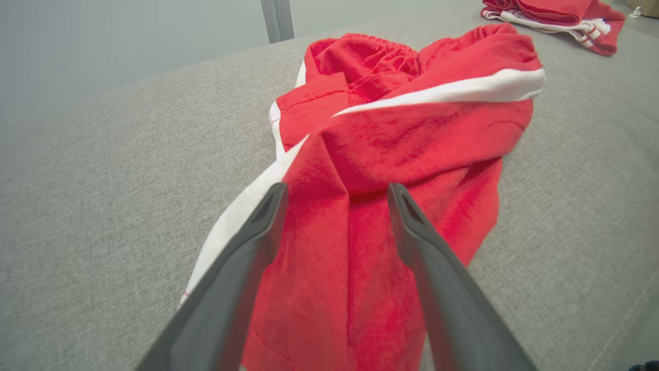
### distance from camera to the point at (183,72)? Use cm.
31.9 centimeters

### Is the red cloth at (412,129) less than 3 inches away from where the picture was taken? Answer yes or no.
no

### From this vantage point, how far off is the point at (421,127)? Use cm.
13.3 centimeters

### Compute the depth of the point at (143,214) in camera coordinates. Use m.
0.159 meters

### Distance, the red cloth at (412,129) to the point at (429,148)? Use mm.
15 millimeters

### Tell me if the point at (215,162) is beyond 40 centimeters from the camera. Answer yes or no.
no

